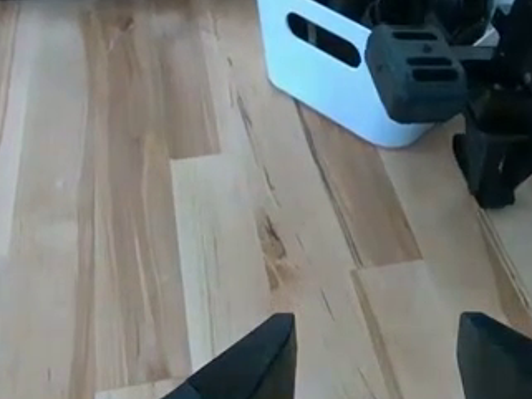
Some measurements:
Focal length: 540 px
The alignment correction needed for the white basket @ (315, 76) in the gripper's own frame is 2.4 cm to the left and 4.0 cm up.
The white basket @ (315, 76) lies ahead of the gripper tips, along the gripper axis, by 26.6 cm.
